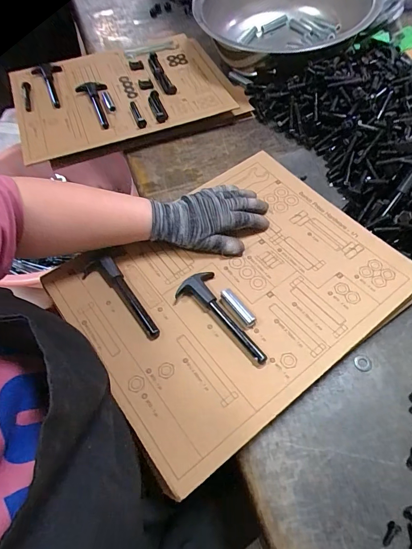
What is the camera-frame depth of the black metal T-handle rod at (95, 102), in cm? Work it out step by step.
Edge pixels: (78, 86), (108, 128)
Physical size parallel to the image plane ≈ 9.3 cm
Size in the image = √((108 - 78)² + (128 - 86)²) = 52 px
Focal length ≈ 350 px
Distance from the camera = focal length × physical size / size in the image = 350 × 9.3 / 52 = 62.6 cm
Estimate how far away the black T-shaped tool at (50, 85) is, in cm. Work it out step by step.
Edge pixels: (34, 67), (60, 108)
Physical size parallel to the image plane ≈ 9.0 cm
Size in the image = √((60 - 34)² + (108 - 67)²) = 49 px
Distance from the camera = focal length × physical size / size in the image = 350 × 9.0 / 49 = 64.3 cm
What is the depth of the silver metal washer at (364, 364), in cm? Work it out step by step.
Edge pixels: (354, 363), (371, 363)
Physical size parallel to the image plane ≈ 2.1 cm
Size in the image = 371 - 354 = 17 px
Distance from the camera = focal length × physical size / size in the image = 350 × 2.1 / 17 = 43.2 cm
